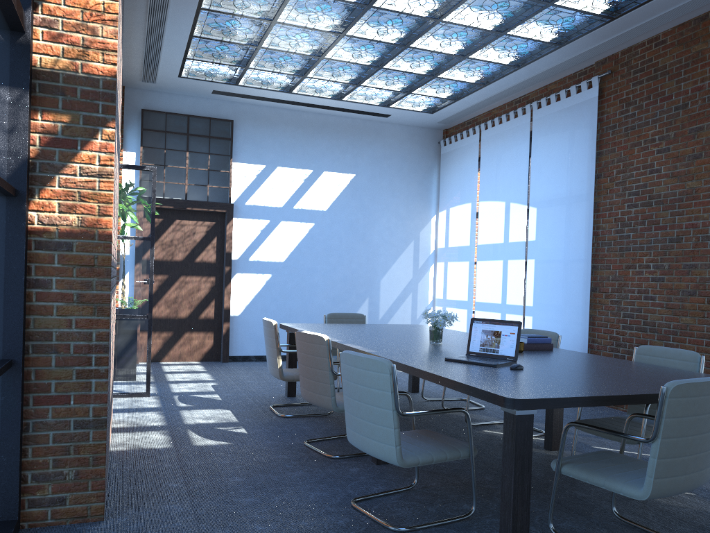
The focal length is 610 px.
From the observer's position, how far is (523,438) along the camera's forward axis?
9.52ft

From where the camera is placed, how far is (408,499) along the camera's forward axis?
3.75 meters

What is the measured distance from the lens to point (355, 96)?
8.97 m

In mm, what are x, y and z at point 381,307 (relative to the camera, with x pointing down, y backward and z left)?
(283, -10400, -452)

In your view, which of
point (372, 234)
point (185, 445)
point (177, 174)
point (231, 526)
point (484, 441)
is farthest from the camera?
point (372, 234)

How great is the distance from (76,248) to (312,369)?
201cm

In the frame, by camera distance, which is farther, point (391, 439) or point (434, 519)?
point (434, 519)

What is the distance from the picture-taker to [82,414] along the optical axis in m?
3.21

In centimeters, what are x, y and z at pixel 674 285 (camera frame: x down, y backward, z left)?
(-5, -612, -319)

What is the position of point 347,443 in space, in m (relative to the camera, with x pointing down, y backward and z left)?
(1.24, -4.98, 0.06)

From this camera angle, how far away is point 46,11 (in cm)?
310

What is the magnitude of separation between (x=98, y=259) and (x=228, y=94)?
7.36 meters

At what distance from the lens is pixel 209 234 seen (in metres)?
9.42

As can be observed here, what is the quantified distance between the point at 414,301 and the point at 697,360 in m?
6.60

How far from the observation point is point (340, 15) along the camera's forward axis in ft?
20.5

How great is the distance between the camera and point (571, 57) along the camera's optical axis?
23.4ft

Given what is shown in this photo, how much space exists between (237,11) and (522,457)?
17.5 ft

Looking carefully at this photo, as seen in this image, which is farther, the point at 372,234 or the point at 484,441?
the point at 372,234

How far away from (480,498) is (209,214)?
682 centimetres

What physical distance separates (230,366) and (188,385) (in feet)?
5.45

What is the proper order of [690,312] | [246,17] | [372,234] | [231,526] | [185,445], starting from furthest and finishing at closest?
[372,234], [246,17], [690,312], [185,445], [231,526]

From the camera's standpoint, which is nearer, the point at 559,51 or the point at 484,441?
the point at 484,441

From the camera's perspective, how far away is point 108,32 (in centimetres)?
321
